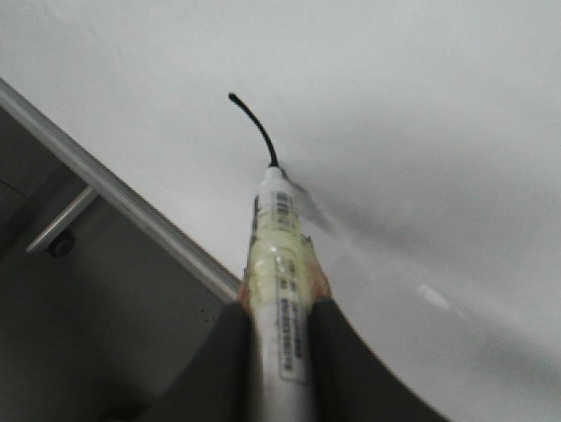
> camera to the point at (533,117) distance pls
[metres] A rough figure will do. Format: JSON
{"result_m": 0.11}
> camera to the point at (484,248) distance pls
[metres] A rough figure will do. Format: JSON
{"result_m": 0.14}
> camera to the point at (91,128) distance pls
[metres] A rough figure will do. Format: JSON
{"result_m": 0.26}
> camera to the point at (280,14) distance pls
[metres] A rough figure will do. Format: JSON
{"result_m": 0.15}
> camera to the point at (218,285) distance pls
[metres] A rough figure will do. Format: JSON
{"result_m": 0.24}
